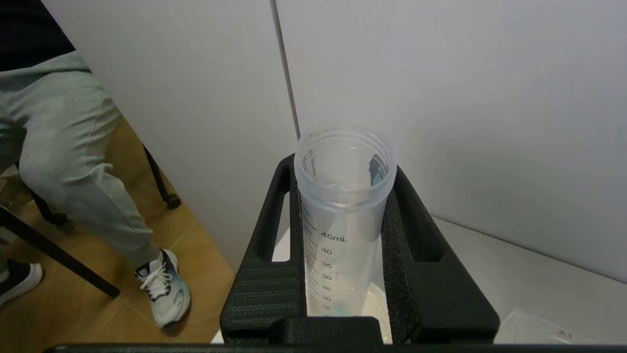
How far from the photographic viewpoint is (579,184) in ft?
0.750

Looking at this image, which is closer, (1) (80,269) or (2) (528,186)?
(2) (528,186)

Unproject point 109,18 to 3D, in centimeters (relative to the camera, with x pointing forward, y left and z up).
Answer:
(41.5, 26.7, 20.7)

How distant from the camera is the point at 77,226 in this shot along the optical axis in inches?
56.76

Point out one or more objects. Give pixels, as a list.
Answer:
- cup (379, 314)
- clear graduated test tube (338, 231)

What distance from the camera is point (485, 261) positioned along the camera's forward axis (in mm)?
293

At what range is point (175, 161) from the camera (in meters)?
0.671

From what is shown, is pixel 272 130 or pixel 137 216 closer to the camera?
pixel 272 130

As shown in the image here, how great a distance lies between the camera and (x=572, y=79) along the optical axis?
0.616ft

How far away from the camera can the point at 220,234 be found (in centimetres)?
88.8

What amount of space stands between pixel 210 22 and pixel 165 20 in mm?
77

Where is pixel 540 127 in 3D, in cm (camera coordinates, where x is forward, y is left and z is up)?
(21.5, -15.8, 3.2)

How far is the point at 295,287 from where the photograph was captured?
2.88 inches

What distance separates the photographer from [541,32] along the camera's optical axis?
0.590 ft

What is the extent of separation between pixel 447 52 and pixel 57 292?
1.599m

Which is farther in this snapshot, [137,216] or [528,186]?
[137,216]

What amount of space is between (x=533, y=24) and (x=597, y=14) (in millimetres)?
27

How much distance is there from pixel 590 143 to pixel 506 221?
10.4 centimetres
